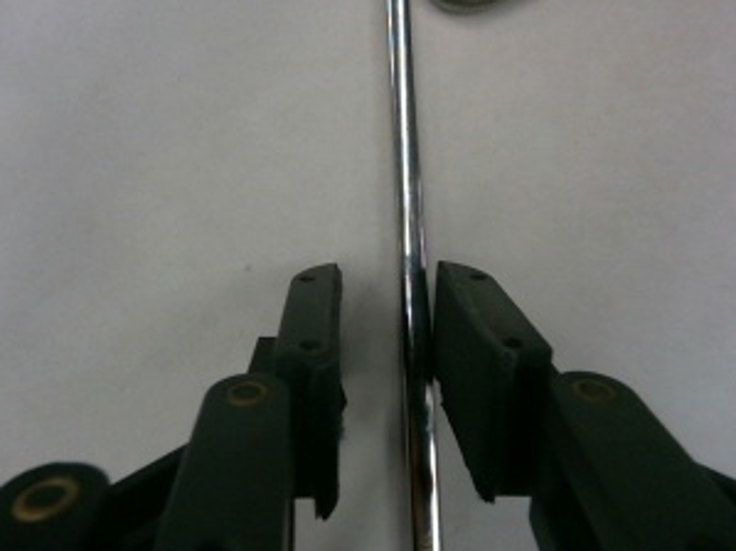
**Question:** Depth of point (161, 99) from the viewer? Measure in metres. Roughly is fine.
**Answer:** 0.11m.

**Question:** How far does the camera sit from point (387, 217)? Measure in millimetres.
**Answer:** 112mm.

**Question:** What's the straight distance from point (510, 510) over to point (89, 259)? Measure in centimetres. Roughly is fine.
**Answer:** 10cm.

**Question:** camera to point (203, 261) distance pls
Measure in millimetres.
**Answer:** 109mm.

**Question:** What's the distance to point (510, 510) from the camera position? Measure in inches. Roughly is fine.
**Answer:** 4in.

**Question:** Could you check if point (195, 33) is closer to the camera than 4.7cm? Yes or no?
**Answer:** No.

